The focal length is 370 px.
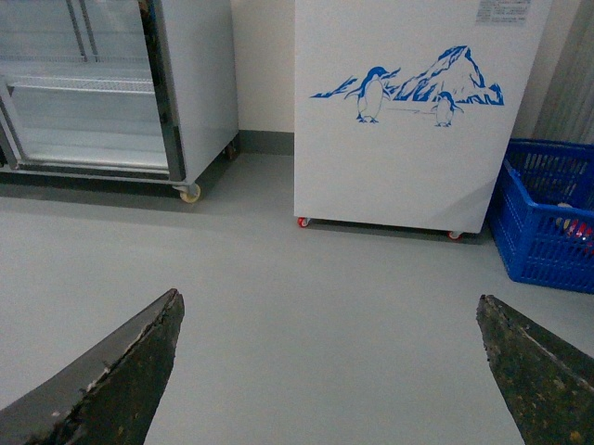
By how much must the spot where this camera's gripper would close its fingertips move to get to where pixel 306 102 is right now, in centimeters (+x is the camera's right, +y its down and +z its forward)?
(1.4, -31.3, 75.7)

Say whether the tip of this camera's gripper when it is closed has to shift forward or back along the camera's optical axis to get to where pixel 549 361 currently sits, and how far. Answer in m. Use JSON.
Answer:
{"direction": "back", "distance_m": 0.027}

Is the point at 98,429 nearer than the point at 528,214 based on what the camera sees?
Yes

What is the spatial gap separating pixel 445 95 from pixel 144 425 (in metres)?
0.867

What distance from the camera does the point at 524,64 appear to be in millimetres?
743

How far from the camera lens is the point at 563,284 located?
2.760 ft

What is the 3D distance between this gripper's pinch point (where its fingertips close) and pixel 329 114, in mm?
817

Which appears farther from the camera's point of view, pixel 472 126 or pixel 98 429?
pixel 472 126

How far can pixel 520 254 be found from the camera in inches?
32.78

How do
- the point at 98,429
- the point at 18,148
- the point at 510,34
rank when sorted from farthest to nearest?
the point at 18,148 → the point at 510,34 → the point at 98,429

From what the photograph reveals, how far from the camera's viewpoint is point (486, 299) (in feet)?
0.316

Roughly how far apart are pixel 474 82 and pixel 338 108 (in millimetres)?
292

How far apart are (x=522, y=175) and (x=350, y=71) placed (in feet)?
2.206

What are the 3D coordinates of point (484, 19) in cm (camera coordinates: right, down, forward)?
(36.7, -40.8, 71.9)

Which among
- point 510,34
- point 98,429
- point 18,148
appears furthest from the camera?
point 18,148

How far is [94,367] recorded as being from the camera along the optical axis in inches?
2.70

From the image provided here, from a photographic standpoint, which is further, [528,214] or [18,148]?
[18,148]

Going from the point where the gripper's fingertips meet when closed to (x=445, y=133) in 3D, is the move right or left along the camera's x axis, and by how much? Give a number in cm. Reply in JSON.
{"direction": "right", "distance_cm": 33.0}

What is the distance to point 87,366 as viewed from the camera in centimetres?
6.9

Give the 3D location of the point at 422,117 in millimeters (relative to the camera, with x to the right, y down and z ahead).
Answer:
(284, -250, 832)

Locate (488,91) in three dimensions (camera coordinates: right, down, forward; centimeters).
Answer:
(40.8, -29.1, 78.1)

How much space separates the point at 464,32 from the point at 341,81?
26.0 centimetres

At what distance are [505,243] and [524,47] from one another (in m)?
0.437

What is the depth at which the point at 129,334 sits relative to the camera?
0.257 ft

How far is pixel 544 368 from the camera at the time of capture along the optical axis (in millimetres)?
76

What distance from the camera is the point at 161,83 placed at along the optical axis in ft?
2.938

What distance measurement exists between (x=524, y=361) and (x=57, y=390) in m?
0.094
